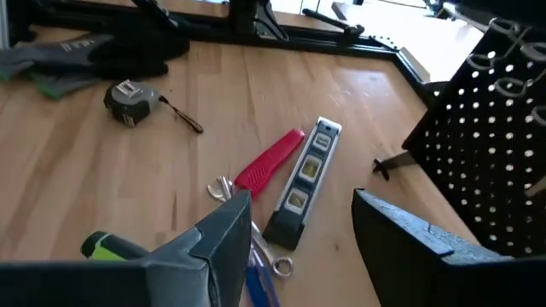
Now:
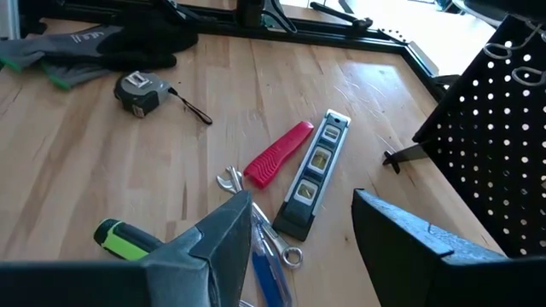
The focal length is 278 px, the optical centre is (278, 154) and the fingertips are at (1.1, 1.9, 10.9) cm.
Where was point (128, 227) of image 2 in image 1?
[116, 239]
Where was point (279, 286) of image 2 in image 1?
[268, 297]
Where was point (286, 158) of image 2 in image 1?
[277, 166]
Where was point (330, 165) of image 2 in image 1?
[321, 173]
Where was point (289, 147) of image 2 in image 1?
[280, 155]
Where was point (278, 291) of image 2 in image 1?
[267, 301]
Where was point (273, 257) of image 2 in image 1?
[263, 268]
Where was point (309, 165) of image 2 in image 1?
[299, 174]
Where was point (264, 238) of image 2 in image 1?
[255, 248]
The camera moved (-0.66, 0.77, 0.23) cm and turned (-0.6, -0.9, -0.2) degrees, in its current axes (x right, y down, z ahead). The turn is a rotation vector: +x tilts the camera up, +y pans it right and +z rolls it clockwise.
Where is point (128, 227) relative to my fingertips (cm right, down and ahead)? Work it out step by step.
Match in image 1: (116, 239)
Lens distortion: small
Corrected for the turn = (116, 239) rotated by (0.6, 0.9, 0.2) degrees = (122, 235)
Parallax in y = 235 − 227 = 8 px, too small to triangulate
Depth by eye ≈ 25.2 cm
Right of the camera = (x − centre x) × depth ÷ focal length = (128 − 278) × 25.2 ÷ 278 = -13.6 cm
Down from the camera = (y − centre y) × depth ÷ focal length = (227 − 154) × 25.2 ÷ 278 = 6.6 cm
From the fingertips = (right, down, depth) − fingertips = (-13.6, 6.6, 25.2) − (1.1, 1.9, 10.9) = (-14.7, 4.7, 14.3) cm
Would the fingertips close on that exact spot? no
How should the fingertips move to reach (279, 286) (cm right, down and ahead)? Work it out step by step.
Match in image 1: (268, 297)
Lens distortion: small
Corrected for the turn = (268, 297) rotated by (0.6, 0.9, 0.2) degrees = (272, 293)
Parallax in x = 272 − 279 = -7 px, too small to triangulate
Depth by eye ≈ 26.3 cm
Right of the camera ≈ 0.1 cm
Down from the camera ≈ 12.7 cm
From the fingertips = (right, down, depth) − fingertips = (0.1, 12.7, 26.3) − (1.1, 1.9, 10.9) = (-1.0, 10.8, 15.4) cm
Would the fingertips close on that exact spot? no
